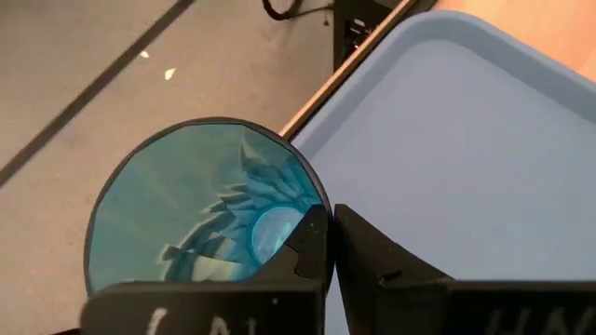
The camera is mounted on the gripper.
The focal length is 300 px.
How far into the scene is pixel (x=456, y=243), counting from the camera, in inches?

11

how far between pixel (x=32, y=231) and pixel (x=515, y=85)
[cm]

169

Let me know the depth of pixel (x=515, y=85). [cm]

30

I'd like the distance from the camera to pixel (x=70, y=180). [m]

1.30

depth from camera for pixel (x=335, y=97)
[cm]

29

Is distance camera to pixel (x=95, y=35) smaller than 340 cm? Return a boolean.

True

